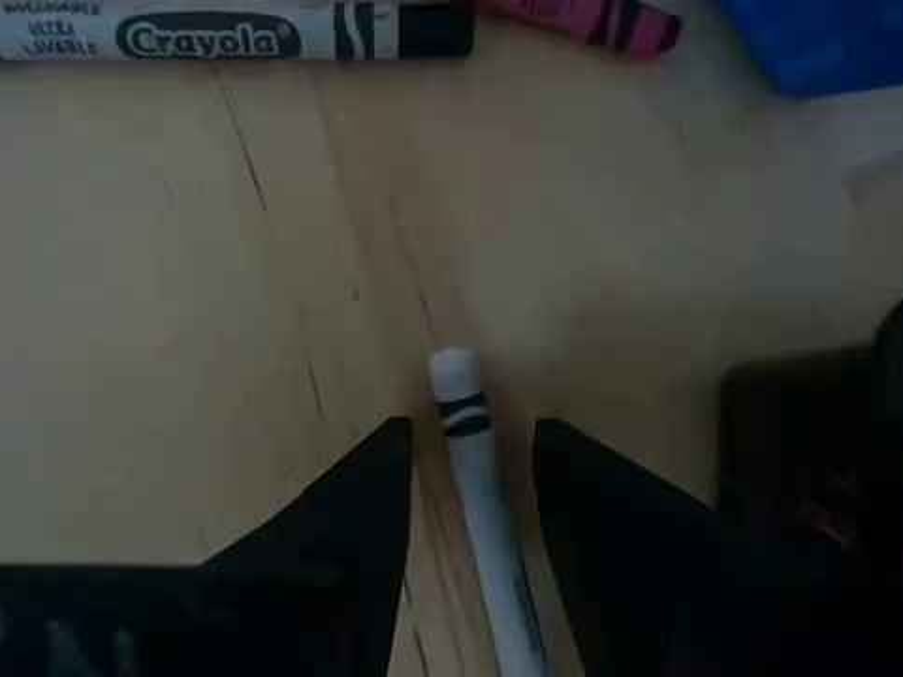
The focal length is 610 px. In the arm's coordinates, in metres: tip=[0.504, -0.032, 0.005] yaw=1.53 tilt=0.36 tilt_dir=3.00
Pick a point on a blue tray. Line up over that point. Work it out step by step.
Blue tray: pixel (830, 46)
Spot straight below the gripper: (479, 449)
Error right in the picture ≈ 0.051 m
Error up in the picture ≈ 0.064 m
Picture right, in the arm's axes = (cos(yaw), sin(yaw)) = (cos(1.53), sin(1.53)) = (0.041, 0.999)
Picture up, in the arm's axes = (-sin(yaw), cos(yaw)) = (-0.999, 0.041)
Move = error right × picture right + error up × picture up = 0.051 × (0.041, 0.999) + 0.064 × (-0.999, 0.041) = (-0.062, 0.054) m
Target = tip + move = (0.504, -0.032) + (-0.062, 0.054) = (0.442, 0.022) m
Distance to move = √((-0.062)² + 0.054²) = 0.082 m
Lined up before the move (within 0.02 m)? 0.082 ≥ 0.02, so no
